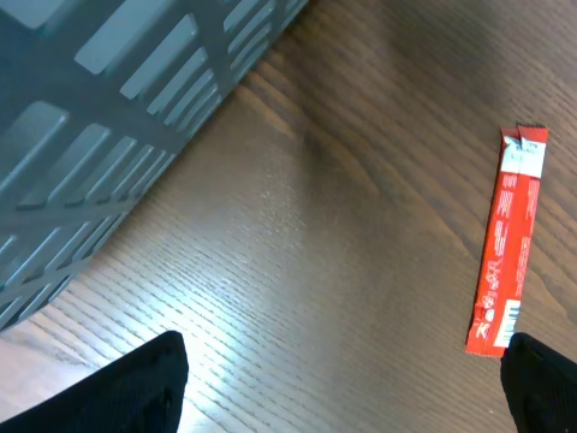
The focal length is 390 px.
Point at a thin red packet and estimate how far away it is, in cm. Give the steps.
Position in the image: (524, 138)
Edge pixels: (489, 355), (525, 127)
Apparent size = √((525 − 489)² + (355 − 127)²) = 231 px
Physical size ≈ 15.7 cm
Depth = focal length × physical size / apparent size = 390 × 15.7 / 231 = 26.5 cm
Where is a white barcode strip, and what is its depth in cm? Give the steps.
Position in the image: (513, 304)
Edge pixels: (502, 345), (514, 300)
Apparent size = √((514 − 502)² + (345 − 300)²) = 47 px
Physical size ≈ 3.2 cm
Depth = focal length × physical size / apparent size = 390 × 3.2 / 47 = 26.6 cm
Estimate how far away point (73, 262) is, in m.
0.19
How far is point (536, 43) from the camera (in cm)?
27.1
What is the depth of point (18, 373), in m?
0.23
